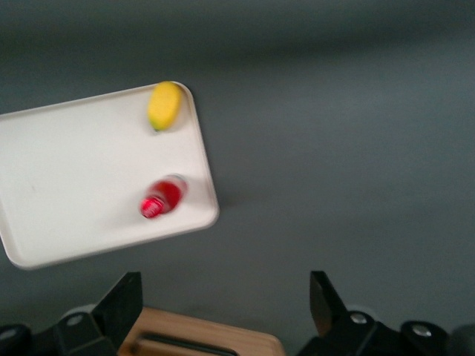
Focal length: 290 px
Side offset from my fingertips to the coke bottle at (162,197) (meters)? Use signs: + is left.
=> 0.104
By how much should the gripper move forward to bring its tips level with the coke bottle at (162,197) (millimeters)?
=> 254
